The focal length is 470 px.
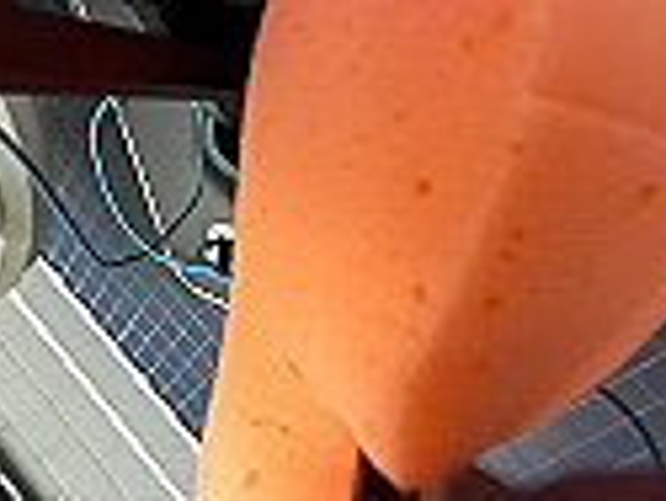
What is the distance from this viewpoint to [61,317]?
1.05 metres

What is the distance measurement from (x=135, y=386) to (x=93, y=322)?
0.617ft

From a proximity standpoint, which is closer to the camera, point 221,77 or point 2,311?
point 221,77

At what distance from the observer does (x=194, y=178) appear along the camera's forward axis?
47.5 centimetres

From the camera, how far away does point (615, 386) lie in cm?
69.2

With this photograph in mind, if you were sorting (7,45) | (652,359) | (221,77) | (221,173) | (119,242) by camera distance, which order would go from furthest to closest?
(119,242) → (652,359) → (221,173) → (221,77) → (7,45)

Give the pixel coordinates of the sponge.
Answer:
[482, 242]

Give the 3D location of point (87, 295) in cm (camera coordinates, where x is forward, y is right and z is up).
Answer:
(106.5, -57.3, -10.6)

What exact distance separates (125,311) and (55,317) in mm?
169

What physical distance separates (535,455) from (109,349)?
920 mm

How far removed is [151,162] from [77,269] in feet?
2.31

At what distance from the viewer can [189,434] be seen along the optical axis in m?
1.05

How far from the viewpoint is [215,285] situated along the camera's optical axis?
1.581 feet

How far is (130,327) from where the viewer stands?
3.405 ft

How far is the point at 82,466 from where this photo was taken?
2.863 feet

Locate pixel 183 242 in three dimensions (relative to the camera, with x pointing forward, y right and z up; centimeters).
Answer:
(49.2, -16.0, 0.9)

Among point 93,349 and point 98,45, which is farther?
point 93,349

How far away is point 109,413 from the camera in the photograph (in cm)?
97.4
